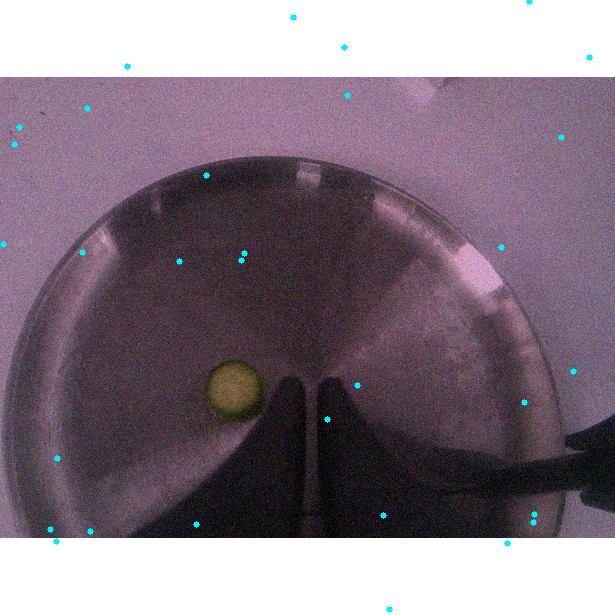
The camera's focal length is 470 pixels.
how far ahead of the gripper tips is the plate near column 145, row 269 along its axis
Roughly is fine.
Approximately 122mm
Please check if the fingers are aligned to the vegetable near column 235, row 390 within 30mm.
No
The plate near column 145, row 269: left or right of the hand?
Left
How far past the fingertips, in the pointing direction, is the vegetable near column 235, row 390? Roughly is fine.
Approximately 84mm
